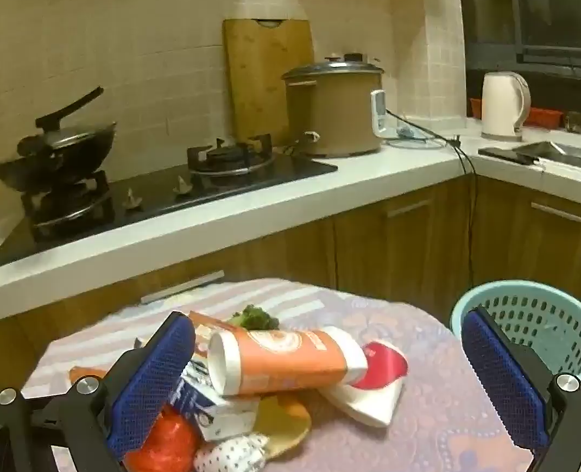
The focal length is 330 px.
Operator: farther from camera: the surface at (x=80, y=341) than the surface at (x=187, y=400)? Reply YES or NO.
Robot: YES.
Operator: In this picture, how far from the camera is the surface at (x=524, y=467), in centimetres? Leave out the unit.
Robot: 16.8
Operator: By how much does the camera's distance to the surface at (x=482, y=25) exceed its distance to the surface at (x=404, y=219), in centimetres? Leave out the unit.
Robot: 38.1
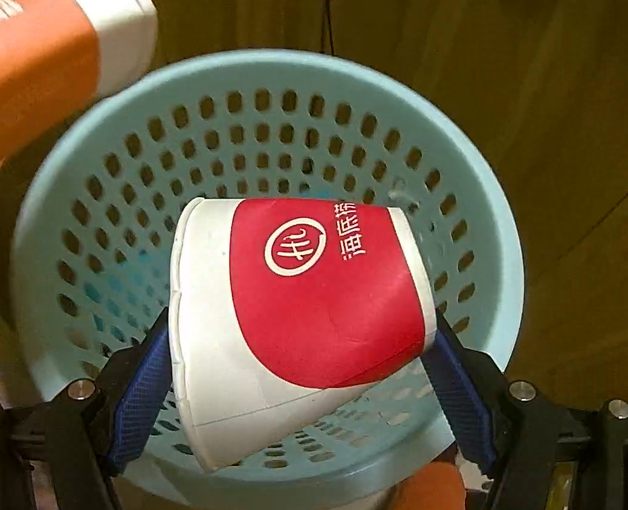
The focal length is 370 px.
Operator: farther from camera: the surface at (x=38, y=240) than the surface at (x=236, y=119)? Reply YES or NO.
Robot: NO.
Operator: In this picture, how far from the camera is the surface at (x=297, y=90), in centimetres? Leave out the unit.
Robot: 24.8
Operator: By how much does the camera's distance to the surface at (x=426, y=129) exceed its distance to the surface at (x=188, y=311), in centimetres? Leave out the unit.
Robot: 12.7
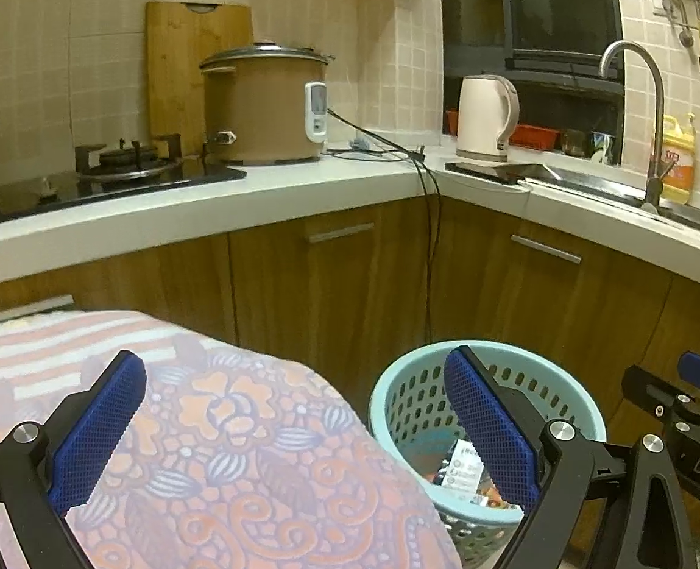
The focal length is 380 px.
Operator: farther from camera: the surface at (x=7, y=130) than the surface at (x=114, y=338)? Reply YES or NO.
Robot: YES.
Operator: In this picture, how far from the camera is the surface at (x=473, y=409), in centimetres? Leave out the unit.
Robot: 9.0
Operator: By how much does the camera's distance to the surface at (x=52, y=78) exceed its distance to the surface at (x=136, y=268), in centimetres? Leave out the unit.
Robot: 17.3
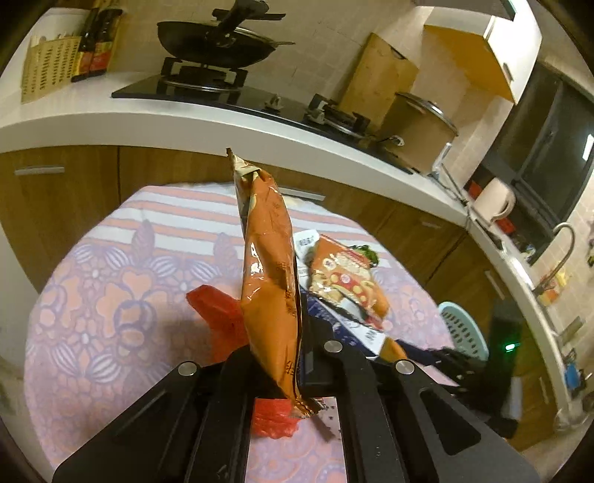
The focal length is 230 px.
Operator: farther from camera: the surface at (x=320, y=330) than the surface at (x=287, y=403)? Reply YES or NO.
Robot: NO.
Operator: In this picture, how far from the camera is the surface at (x=198, y=83), in centimetres? Leave out the unit.
Robot: 37.7
Operator: By how much does the camera's distance to the surface at (x=296, y=88) exceed its distance to the surface at (x=273, y=344), in centimetres? Leave out the unit.
Robot: 67.2
